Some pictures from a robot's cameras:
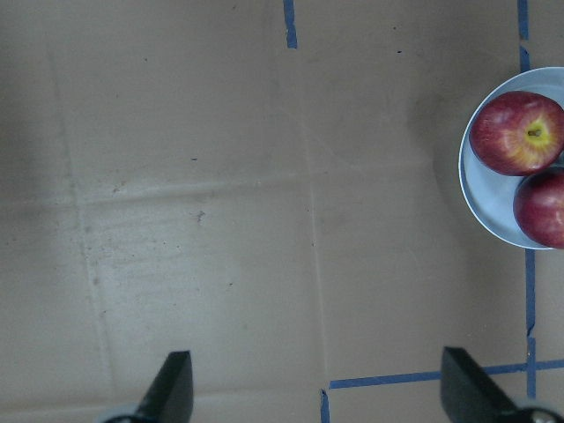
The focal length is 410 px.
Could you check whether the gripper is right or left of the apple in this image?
left

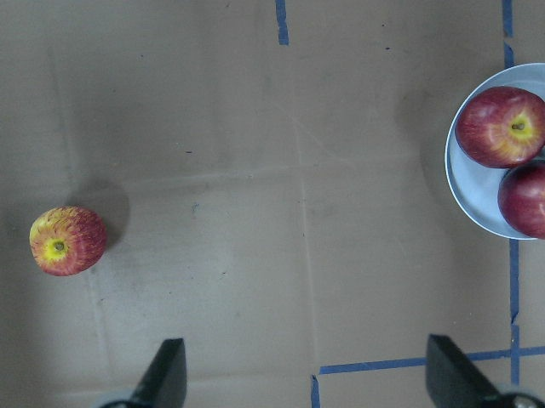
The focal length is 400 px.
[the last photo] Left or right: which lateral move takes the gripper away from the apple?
right

